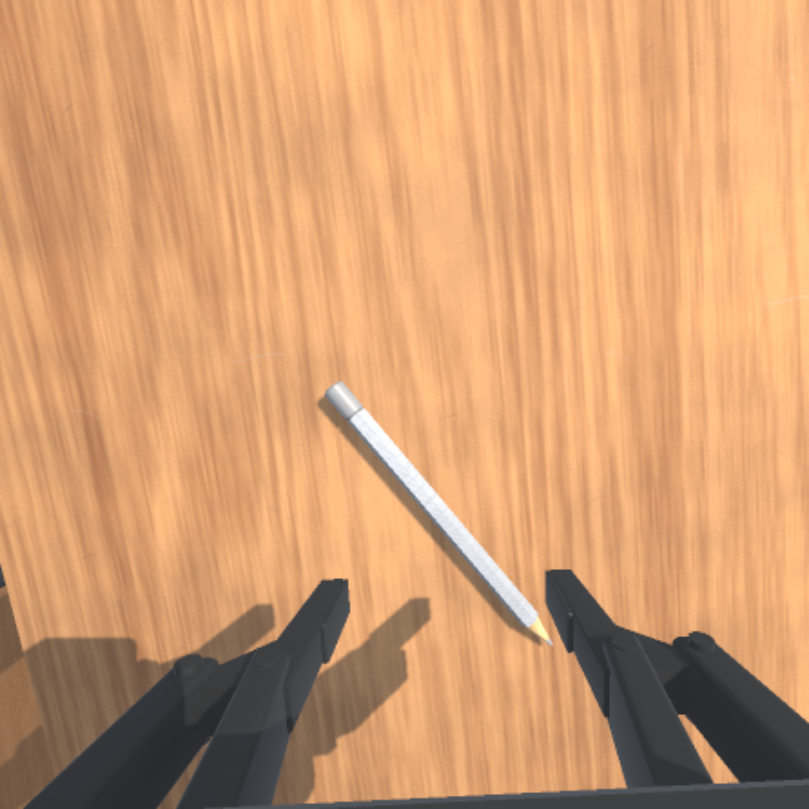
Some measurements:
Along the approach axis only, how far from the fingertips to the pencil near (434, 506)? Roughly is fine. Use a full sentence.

The axial distance from the jaws to the pencil near (434, 506) is 2 in.

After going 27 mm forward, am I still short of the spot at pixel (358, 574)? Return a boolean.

true

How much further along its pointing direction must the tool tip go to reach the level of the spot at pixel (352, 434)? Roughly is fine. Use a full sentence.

To be level with the spot at pixel (352, 434), the gripper must still advance 2 in.

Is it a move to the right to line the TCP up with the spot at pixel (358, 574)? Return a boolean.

false

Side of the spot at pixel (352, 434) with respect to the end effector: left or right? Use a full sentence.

Aligning the TCP with the spot at pixel (352, 434) requires a shift to the left.

